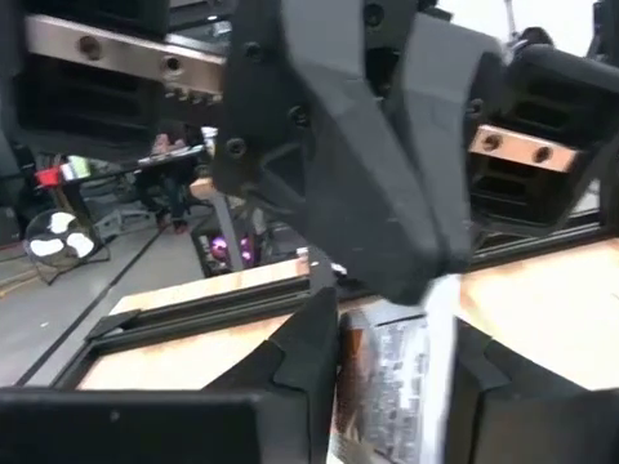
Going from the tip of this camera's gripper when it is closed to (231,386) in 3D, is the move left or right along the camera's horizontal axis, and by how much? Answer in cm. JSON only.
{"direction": "left", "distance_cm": 2.6}

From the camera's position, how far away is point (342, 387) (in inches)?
3.33

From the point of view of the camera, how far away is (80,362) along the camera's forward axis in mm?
533

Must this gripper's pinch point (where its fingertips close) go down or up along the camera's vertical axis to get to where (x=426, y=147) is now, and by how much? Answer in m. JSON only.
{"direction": "up", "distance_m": 0.037}

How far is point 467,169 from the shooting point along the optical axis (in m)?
0.147

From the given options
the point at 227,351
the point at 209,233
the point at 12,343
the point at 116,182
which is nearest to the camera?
the point at 227,351

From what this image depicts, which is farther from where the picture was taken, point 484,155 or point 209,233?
point 209,233

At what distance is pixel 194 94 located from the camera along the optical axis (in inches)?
4.65

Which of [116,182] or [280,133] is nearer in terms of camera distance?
[280,133]

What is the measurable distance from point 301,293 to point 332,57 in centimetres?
49.0

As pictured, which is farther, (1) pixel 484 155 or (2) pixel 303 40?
(1) pixel 484 155

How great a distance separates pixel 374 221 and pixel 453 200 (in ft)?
0.049

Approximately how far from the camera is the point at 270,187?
11.7 centimetres

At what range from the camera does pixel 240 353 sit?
1.635 ft

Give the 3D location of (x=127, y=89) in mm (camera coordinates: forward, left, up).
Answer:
(119, 51, 40)

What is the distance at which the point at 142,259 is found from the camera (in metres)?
3.889

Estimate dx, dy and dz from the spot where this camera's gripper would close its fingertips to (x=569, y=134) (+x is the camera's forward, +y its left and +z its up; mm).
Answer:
(29, -73, 53)

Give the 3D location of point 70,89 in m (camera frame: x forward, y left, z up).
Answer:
(0.119, 0.066, 0.040)

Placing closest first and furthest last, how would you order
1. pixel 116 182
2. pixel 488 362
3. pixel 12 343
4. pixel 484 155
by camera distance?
1. pixel 488 362
2. pixel 484 155
3. pixel 12 343
4. pixel 116 182

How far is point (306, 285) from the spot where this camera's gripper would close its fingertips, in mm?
488

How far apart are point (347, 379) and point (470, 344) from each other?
0.084 ft

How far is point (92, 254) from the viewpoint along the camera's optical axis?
423.0cm

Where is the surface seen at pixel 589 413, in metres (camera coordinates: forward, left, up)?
(0.036, -0.025, -0.016)

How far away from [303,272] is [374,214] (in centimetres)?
57.8

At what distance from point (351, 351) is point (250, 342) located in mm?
455

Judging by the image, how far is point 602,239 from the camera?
1.771 ft
